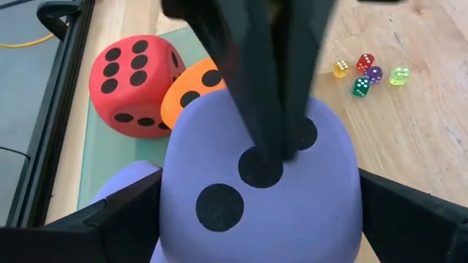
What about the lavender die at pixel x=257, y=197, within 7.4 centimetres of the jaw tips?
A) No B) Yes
B)
